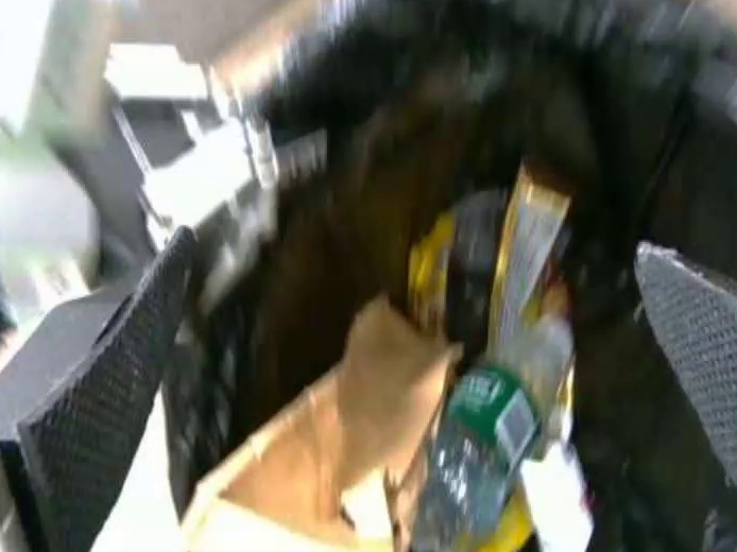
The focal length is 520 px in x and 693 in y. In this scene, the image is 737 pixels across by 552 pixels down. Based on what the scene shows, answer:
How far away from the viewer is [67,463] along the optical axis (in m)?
0.075

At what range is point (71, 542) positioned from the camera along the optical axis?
7.8cm

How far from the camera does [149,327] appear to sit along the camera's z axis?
0.326 feet

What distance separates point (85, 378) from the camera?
78 millimetres

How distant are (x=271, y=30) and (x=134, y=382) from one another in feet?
2.542

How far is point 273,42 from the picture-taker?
79.7 centimetres

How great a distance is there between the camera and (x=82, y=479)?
0.259ft

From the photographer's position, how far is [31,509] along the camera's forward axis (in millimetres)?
69

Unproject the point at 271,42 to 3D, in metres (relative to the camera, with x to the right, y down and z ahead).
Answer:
(-0.150, -0.272, 0.795)

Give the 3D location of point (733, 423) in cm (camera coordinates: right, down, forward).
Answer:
(6.6, 2.0, 9.0)

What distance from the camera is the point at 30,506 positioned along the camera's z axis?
69 millimetres

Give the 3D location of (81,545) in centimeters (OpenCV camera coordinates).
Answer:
(-4.5, 3.1, 8.0)

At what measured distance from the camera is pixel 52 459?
71 mm
